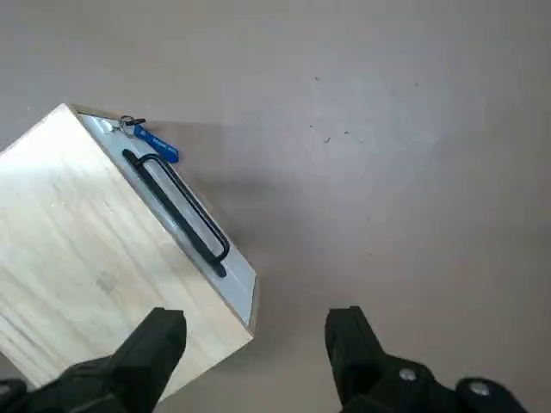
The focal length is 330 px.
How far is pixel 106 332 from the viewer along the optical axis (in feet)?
1.33

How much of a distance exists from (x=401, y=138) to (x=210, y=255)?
1.230 ft

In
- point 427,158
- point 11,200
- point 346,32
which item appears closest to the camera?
point 11,200

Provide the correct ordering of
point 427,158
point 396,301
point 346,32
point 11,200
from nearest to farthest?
point 11,200
point 346,32
point 427,158
point 396,301

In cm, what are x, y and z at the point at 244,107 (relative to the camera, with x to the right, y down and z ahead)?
(-5.6, -17.1, 55.7)

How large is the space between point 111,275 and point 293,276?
31.4 cm

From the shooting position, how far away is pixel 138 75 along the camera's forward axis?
0.55 meters

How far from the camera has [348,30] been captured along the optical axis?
1.762 ft

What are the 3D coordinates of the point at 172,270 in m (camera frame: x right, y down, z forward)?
(-0.123, 0.071, 0.388)

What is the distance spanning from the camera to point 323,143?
22.33 inches

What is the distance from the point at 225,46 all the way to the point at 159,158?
246mm

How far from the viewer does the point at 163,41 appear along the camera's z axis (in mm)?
539

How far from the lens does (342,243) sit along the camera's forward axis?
59.6 cm

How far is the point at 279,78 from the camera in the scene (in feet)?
1.80

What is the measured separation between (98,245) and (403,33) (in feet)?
1.81

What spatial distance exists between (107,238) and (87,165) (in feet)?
0.28

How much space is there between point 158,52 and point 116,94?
99 mm

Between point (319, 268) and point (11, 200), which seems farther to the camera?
point (319, 268)

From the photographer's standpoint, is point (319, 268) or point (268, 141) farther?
point (319, 268)

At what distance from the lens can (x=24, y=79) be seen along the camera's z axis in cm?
54.8

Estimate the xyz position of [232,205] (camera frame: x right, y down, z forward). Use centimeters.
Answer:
(-8.1, -0.9, 58.5)

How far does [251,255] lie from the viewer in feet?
1.97

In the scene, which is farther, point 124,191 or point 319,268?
point 319,268
